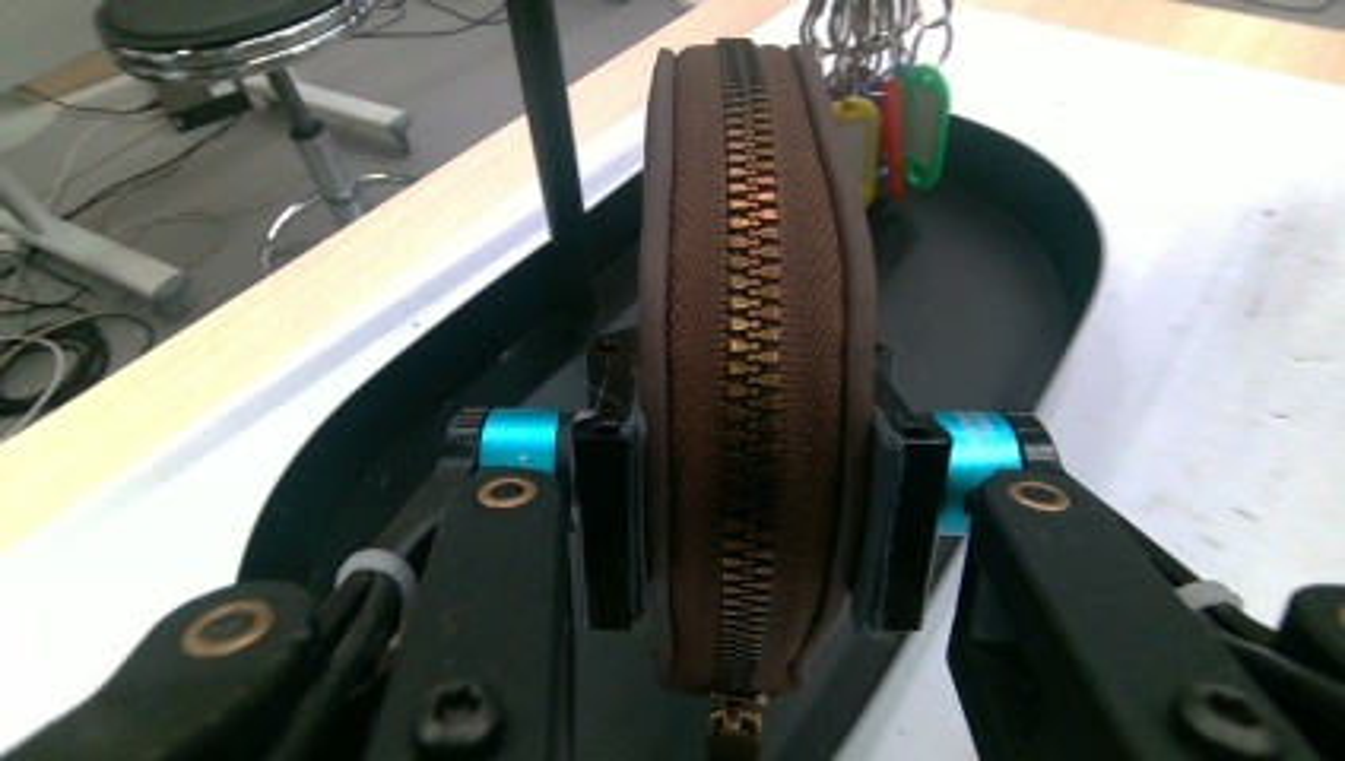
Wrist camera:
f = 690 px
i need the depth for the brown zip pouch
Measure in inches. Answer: 3.2
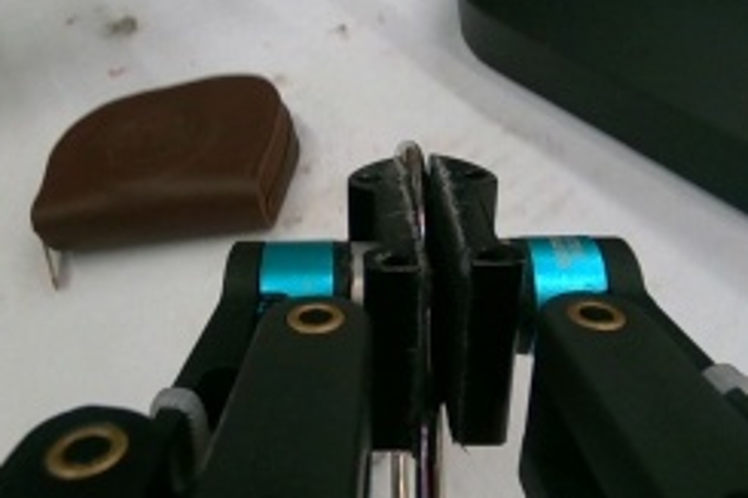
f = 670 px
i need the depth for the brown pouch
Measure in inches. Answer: 10.6
